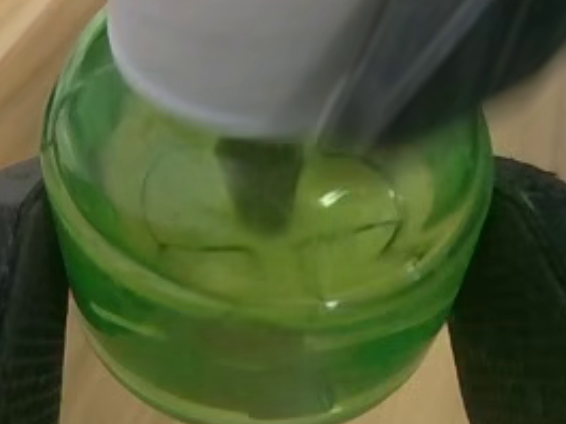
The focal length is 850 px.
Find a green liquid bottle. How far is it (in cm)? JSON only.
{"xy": [266, 262], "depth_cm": 6.8}
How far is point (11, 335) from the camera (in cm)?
6.5
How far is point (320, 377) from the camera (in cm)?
7.5
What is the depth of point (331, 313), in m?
0.07
